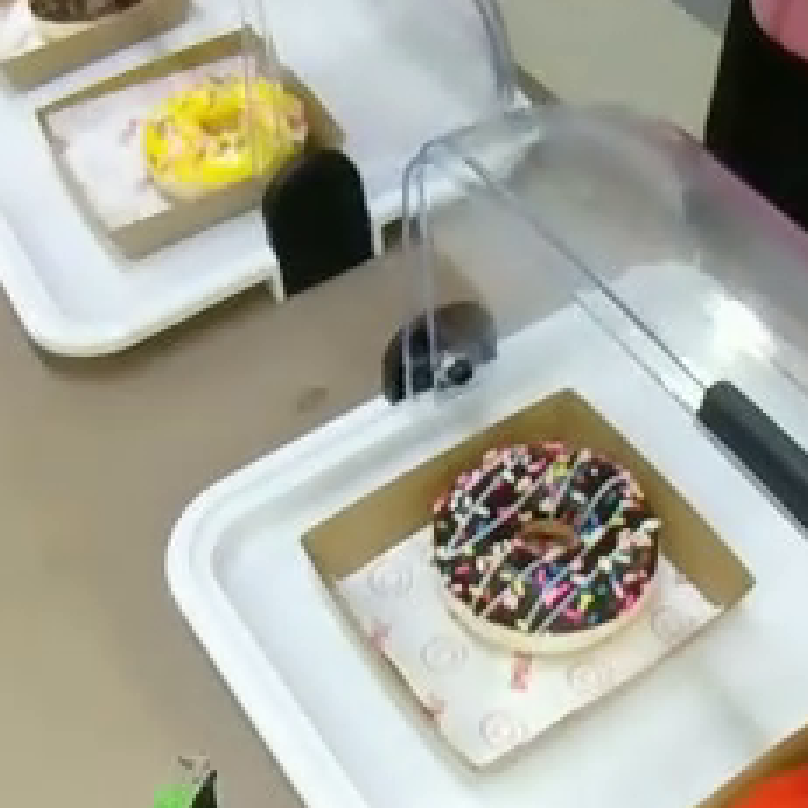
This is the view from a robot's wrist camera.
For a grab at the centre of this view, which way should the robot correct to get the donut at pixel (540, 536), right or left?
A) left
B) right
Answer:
B) right
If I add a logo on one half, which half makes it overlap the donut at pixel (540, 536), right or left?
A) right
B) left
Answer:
A) right
